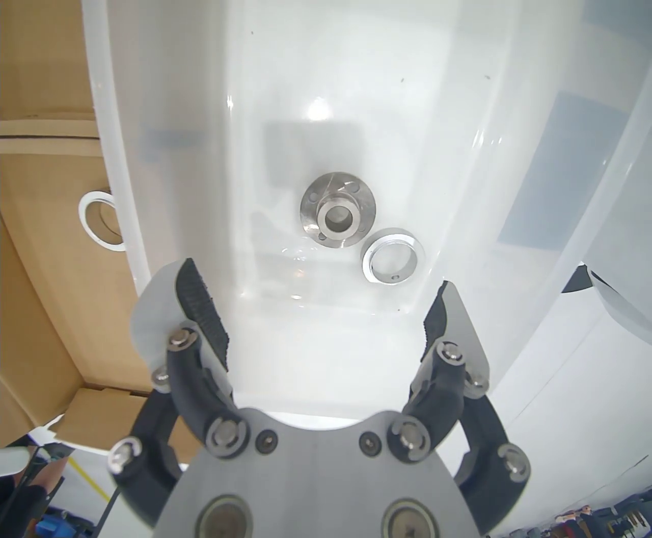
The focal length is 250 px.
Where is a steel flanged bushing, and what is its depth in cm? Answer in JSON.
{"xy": [338, 206], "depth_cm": 16.5}
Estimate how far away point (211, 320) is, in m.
0.097
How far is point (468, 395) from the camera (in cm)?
7.8
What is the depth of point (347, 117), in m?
0.158
